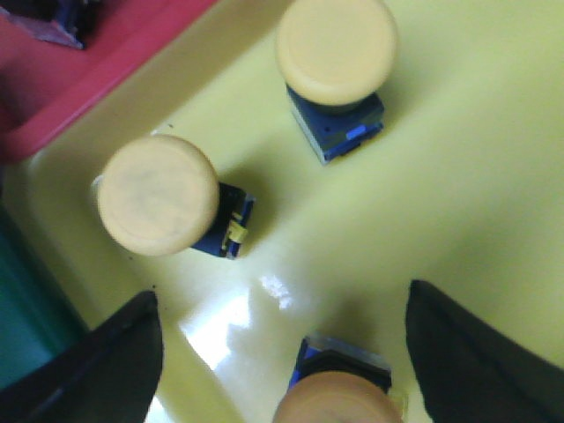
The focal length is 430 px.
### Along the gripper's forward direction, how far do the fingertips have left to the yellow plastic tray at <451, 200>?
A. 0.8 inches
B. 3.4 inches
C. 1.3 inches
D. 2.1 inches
B. 3.4 inches

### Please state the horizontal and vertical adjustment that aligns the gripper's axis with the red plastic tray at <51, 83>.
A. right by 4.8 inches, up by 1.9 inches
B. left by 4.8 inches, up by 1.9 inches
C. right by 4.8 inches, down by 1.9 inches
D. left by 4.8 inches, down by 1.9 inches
B. left by 4.8 inches, up by 1.9 inches

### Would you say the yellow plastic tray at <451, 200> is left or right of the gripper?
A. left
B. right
B. right

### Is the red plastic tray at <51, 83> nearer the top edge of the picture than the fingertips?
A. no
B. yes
B. yes

